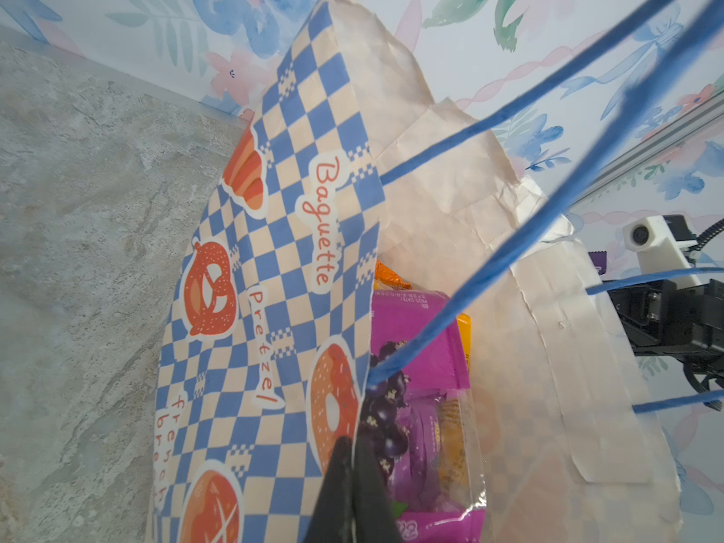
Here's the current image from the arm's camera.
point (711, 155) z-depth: 62.0 centimeters
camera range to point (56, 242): 26.6 centimeters
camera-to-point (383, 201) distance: 12.5 centimeters
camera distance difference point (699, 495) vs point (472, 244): 32.2 centimeters
